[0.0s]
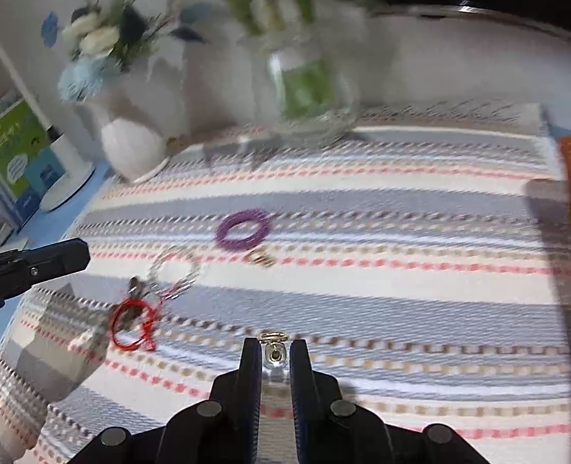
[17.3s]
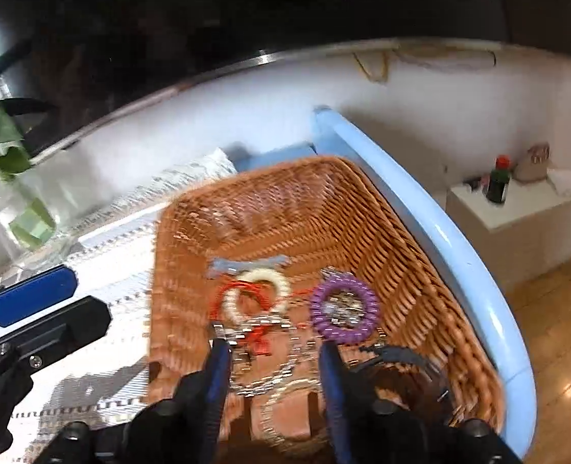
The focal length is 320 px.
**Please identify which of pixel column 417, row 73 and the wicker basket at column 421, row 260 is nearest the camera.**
The wicker basket at column 421, row 260, I think.

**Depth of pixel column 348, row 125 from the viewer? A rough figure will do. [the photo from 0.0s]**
About 15 in from the camera.

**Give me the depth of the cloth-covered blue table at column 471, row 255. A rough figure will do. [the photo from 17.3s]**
Depth: 7 in.

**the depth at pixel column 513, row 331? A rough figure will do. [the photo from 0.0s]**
Somewhere near 7 in.

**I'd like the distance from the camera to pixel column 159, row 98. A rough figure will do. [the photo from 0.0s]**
19 in.

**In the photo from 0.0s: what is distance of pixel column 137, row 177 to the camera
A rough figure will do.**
It's about 18 in away.

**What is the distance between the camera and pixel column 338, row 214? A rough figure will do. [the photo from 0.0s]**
Pixel column 338, row 214 sits about 11 in away.

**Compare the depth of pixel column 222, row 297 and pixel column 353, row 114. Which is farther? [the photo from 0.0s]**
The farther one is pixel column 353, row 114.

